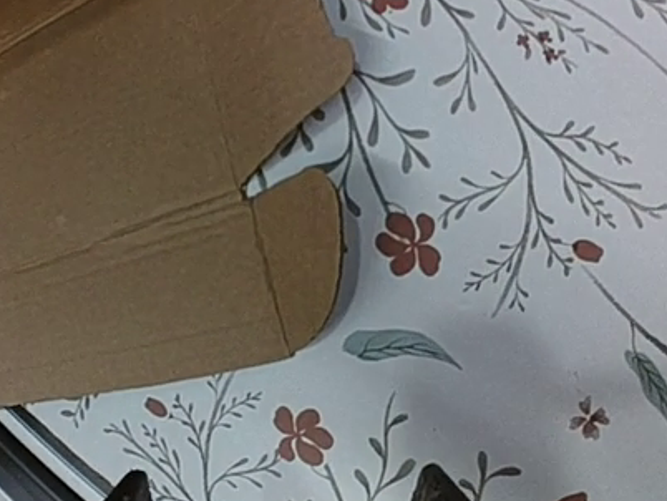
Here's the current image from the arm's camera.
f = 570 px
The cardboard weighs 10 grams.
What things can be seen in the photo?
A piece of brown cardboard, a white surface with a floral pattern, and some dark parts along the bottom edge.
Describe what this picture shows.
Seen from above, brown cardboard with folded flaps lies on a white surface printed with red flowers and grey-green leaves.
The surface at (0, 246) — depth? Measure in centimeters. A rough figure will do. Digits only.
19
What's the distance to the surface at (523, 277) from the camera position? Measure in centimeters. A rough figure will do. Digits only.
14
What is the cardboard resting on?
A white floral-patterned surface
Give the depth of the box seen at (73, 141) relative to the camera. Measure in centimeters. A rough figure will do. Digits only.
18
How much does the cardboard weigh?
10 grams
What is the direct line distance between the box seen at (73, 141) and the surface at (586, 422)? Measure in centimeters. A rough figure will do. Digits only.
18
